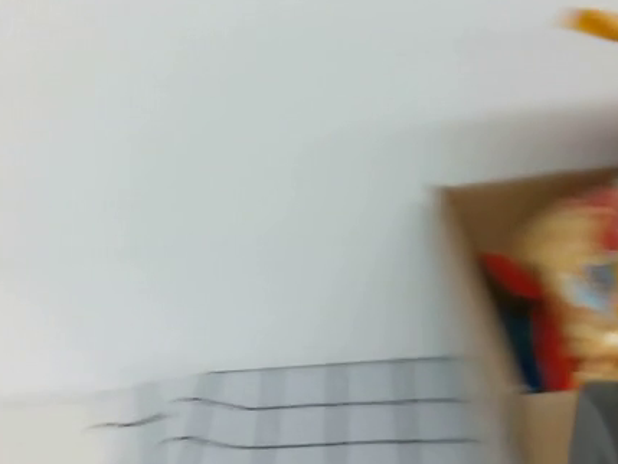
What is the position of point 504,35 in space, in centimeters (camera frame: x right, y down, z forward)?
(11.8, -11.9, 52.8)

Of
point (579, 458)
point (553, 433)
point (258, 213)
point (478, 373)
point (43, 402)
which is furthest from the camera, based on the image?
point (43, 402)

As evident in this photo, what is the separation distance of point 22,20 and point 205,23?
0.110 meters

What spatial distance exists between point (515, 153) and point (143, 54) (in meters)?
0.245

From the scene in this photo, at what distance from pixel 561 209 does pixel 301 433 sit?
22.8 cm

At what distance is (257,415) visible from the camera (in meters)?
0.614

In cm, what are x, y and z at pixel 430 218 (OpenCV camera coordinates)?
(8.2, -0.9, 59.1)

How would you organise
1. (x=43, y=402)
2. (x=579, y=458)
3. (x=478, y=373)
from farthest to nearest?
(x=43, y=402), (x=478, y=373), (x=579, y=458)

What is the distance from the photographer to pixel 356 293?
2.038 feet

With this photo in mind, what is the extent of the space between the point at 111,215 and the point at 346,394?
208mm

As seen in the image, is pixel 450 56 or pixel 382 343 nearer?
pixel 450 56

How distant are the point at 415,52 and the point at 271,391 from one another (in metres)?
0.265

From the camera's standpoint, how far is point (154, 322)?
63.7 cm

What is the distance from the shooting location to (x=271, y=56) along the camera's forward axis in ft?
1.755

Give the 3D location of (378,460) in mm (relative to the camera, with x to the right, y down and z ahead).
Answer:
(45, 148, 565)

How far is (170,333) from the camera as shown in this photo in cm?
64.2

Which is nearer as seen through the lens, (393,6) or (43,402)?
(393,6)

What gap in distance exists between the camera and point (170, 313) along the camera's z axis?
2.078 ft

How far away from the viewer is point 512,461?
397 millimetres

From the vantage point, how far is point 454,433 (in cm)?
57.7

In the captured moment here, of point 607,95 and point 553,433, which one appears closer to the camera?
point 553,433

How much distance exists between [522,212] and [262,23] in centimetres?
20.3

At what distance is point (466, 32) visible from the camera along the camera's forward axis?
1.729ft
